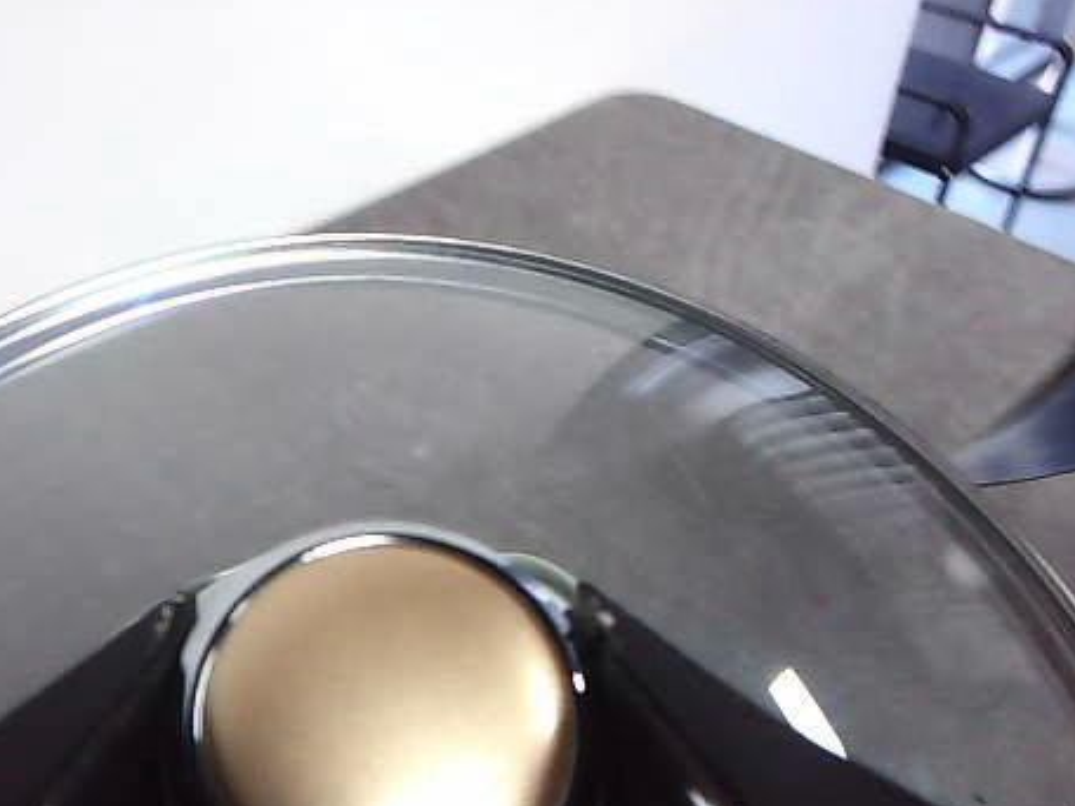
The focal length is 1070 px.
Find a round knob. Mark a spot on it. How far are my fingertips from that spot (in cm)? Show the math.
Where the fingertips would meet: pixel (382, 623), depth ≈ 13.3 cm
Round knob: pixel (390, 701), depth ≈ 10.1 cm
Ahead = object depth − fingertip depth = 10.1 − 13.3 = -3.2 cm
Right of the fingertips ≈ 0.1 cm
Down from the fingertips ≈ 0.1 cm
Total distance = √(ahead² + right² + down²) = √((-3.2)² + 0.1² + 0.1²) = 3.2 cm
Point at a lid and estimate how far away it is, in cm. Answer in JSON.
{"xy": [163, 423], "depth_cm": 19.3}
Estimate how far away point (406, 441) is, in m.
0.197
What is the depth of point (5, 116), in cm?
71.9
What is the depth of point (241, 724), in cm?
10.1
